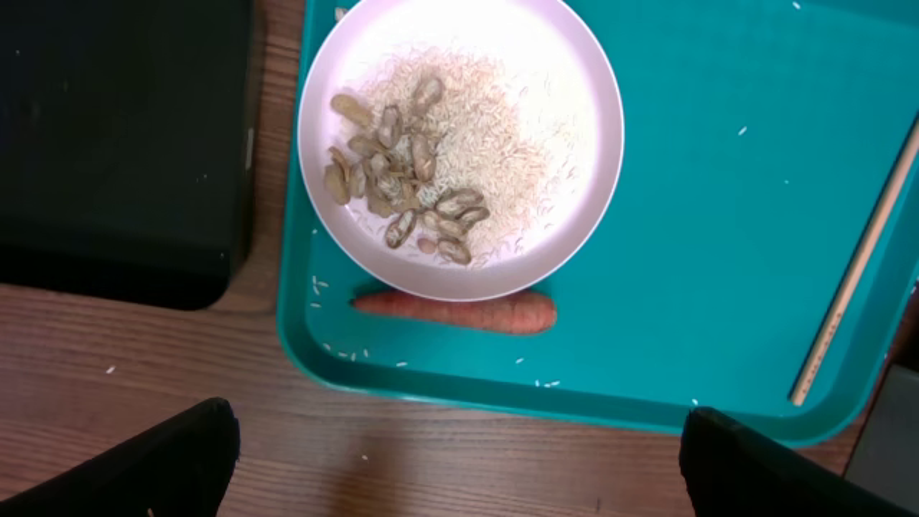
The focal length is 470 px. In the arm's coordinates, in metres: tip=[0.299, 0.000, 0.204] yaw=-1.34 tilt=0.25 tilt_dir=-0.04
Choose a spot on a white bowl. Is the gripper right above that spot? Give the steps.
White bowl: pixel (547, 40)
Where the gripper would land: (437, 245)
Error right in the image ≈ 0.063 m
Error up in the image ≈ 0.121 m
Image right, in the arm's axes = (cos(yaw), sin(yaw)) = (cos(-1.34), sin(-1.34)) = (0.229, -0.973)
Image up, in the arm's axes = (-sin(yaw), cos(yaw)) = (0.973, 0.229)
Move = error right · image right + error up · image up = 0.063 · (0.229, -0.973) + 0.121 · (0.973, 0.229) = (0.132, -0.034) m
Target = tip + move = (0.299, 0.000) + (0.132, -0.034) = (0.431, -0.034) m
Distance to move = √(0.132² + (-0.034)²) = 0.136 m
Lined up (within 0.02 m)? 0.136 ≥ 0.02, so no
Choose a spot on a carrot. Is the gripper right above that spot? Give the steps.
Carrot: pixel (521, 313)
Where the gripper would land: (437, 245)
Error right in the image ≈ 0.052 m
Error up in the image ≈ -0.040 m
Image right, in the arm's axes = (cos(yaw), sin(yaw)) = (cos(-1.34), sin(-1.34)) = (0.229, -0.973)
Image up, in the arm's axes = (-sin(yaw), cos(yaw)) = (0.973, 0.229)
Move = error right · image right + error up · image up = 0.052 · (0.229, -0.973) + (-0.040) · (0.973, 0.229) = (-0.027, -0.060) m
Target = tip + move = (0.299, 0.000) + (-0.027, -0.060) = (0.272, -0.060) m
Distance to move = √((-0.027)² + (-0.060)²) = 0.066 m
Lined up (within 0.02 m)? 0.066 ≥ 0.02, so no
